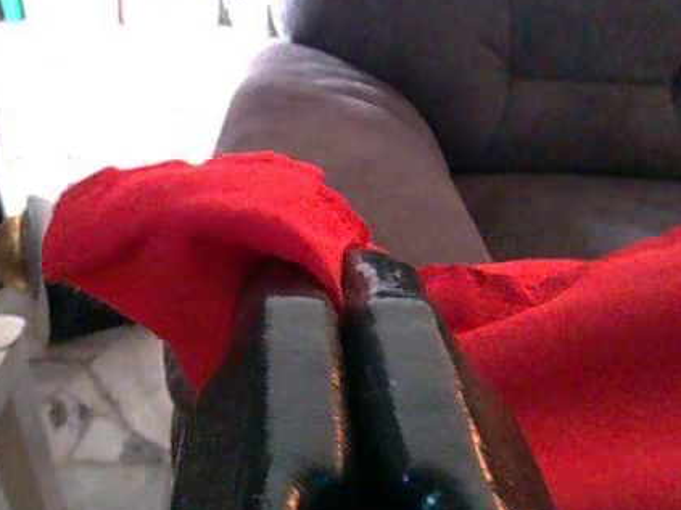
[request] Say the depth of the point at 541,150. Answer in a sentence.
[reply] In camera coordinates, the point at 541,150 has a depth of 89.1 cm.
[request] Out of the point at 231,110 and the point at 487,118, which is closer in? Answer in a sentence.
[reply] Of the point at 231,110 and the point at 487,118, the lower depth value goes to the point at 231,110.
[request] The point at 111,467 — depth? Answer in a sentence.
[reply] Measured from the camera, the point at 111,467 is 95.1 cm away.
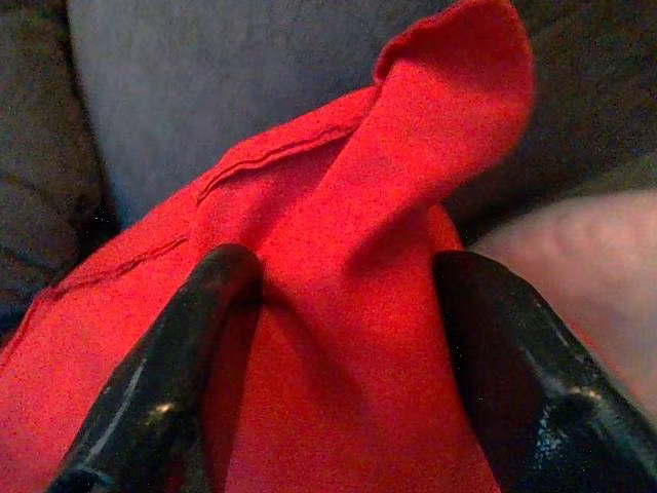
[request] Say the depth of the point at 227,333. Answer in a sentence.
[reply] In camera coordinates, the point at 227,333 has a depth of 7.2 cm.
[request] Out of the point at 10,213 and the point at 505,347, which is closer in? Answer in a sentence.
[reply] Of the point at 10,213 and the point at 505,347, the lower depth value goes to the point at 505,347.
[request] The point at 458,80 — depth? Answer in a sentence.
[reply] Measured from the camera, the point at 458,80 is 7.9 cm away.
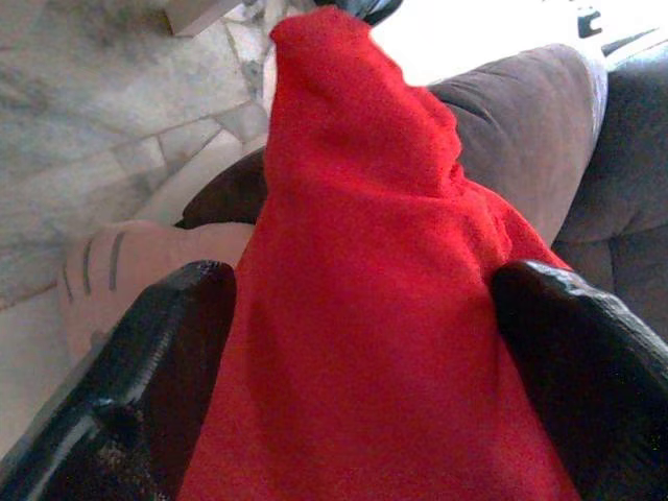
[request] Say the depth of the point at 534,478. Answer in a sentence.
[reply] In camera coordinates, the point at 534,478 has a depth of 7.8 cm.
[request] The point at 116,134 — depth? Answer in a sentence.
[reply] Measured from the camera, the point at 116,134 is 66.6 cm away.
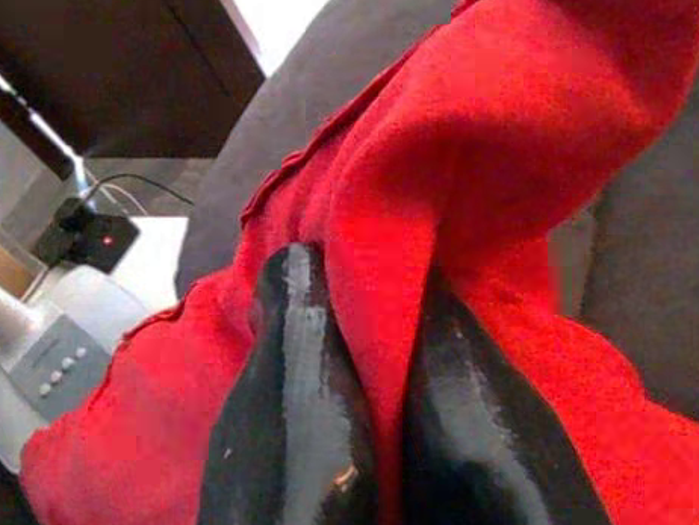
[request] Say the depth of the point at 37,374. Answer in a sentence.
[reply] In camera coordinates, the point at 37,374 has a depth of 72.0 cm.
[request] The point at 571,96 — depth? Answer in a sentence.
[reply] Measured from the camera, the point at 571,96 is 7.7 cm away.
